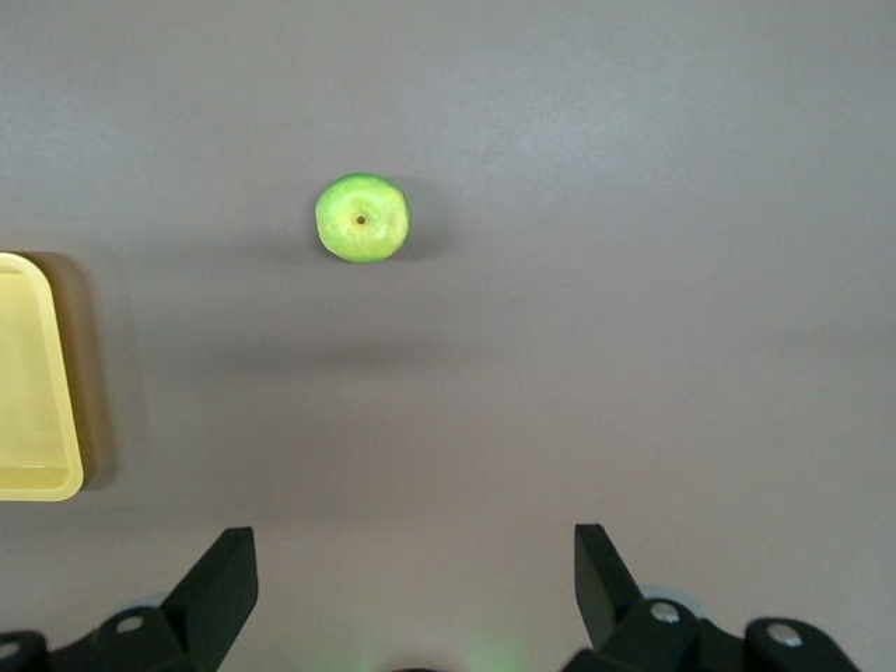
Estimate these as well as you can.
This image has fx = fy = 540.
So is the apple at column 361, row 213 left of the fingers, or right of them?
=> left
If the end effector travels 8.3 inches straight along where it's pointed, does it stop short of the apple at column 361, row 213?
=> yep
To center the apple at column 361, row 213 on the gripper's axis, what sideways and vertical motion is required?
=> left 2.4 inches, up 5.1 inches
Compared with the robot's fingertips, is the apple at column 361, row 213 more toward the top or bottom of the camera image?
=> top
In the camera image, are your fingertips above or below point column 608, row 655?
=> above
